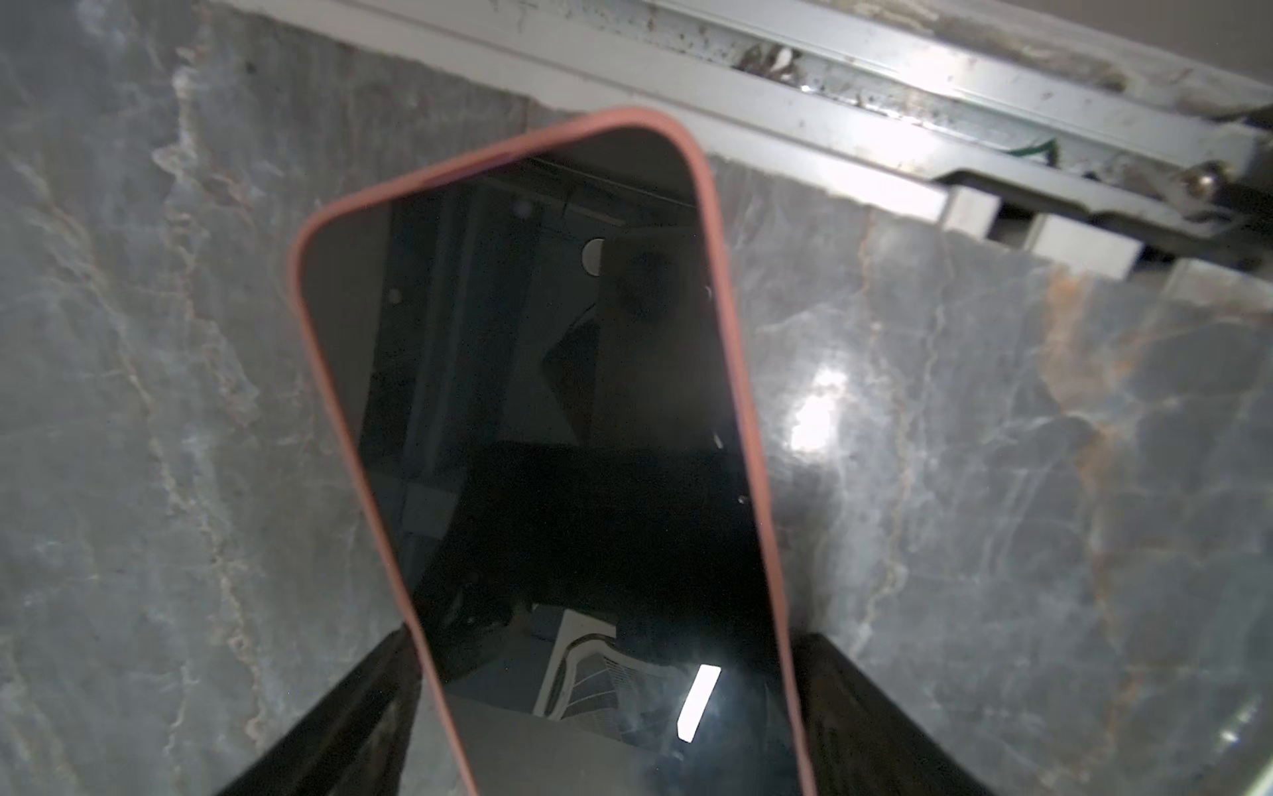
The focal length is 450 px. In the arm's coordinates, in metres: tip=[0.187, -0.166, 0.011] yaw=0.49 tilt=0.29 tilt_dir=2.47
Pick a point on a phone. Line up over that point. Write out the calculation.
Phone: at (551, 413)
Spot straight below the gripper: (604, 653)
Offset right in the picture ≈ -0.009 m
Offset up in the picture ≈ 0.049 m
Picture right, in the arm's axes = (cos(yaw), sin(yaw)) = (cos(0.49), sin(0.49)) = (0.882, 0.471)
Picture up, in the arm's axes = (-sin(yaw), cos(yaw)) = (-0.471, 0.882)
Move = offset right * picture right + offset up * picture up = -0.009 * (0.882, 0.471) + 0.049 * (-0.471, 0.882) = (-0.031, 0.039) m
Target = tip + move = (0.187, -0.166) + (-0.031, 0.039) = (0.156, -0.127) m
Length of the move = sqrt((-0.031)^2 + 0.039^2) = 0.050 m
Already lined up (within 0.02 m)? 0.050 >= 0.02, so no
